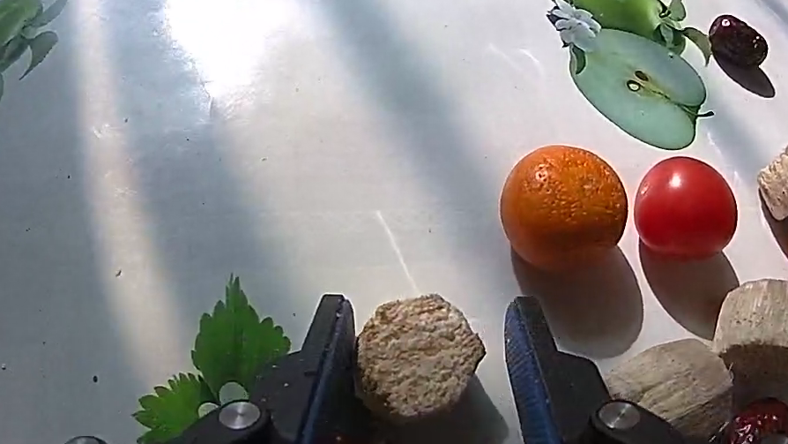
Does a 2 centimeters opening suffice to grasp the orange fruit at (562, 201) across its width? (yes/no) No
how far is it the tan chunk at (420, 353) to the tomato at (685, 206)
Round it. 8 centimeters
How far does the tan chunk at (420, 353) lie from the point of view of this shot? Round it. 11 centimeters
How far away does the tomato sit from the point where this was shot? Round it. 13 centimeters
